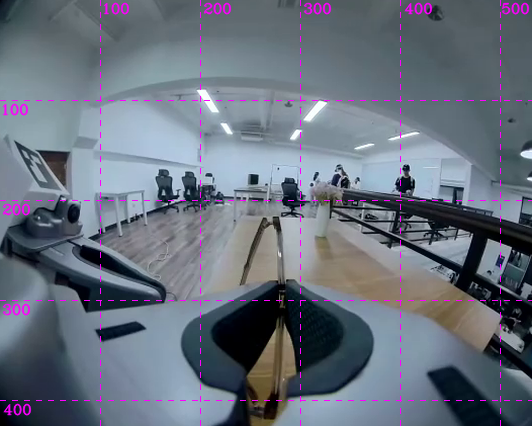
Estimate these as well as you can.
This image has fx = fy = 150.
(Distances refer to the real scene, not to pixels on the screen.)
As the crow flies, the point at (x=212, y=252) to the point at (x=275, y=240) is 5.4 feet.
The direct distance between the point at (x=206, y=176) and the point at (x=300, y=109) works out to 12.9 feet.
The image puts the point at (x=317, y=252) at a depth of 2.0 feet.
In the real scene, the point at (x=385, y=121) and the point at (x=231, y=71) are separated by 14.3 feet, point to point.
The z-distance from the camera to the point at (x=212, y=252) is 6.9 feet.
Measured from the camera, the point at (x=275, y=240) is 2.3 feet away.
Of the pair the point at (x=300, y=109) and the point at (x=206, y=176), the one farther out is the point at (x=206, y=176).
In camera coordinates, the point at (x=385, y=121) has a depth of 10.3 feet.
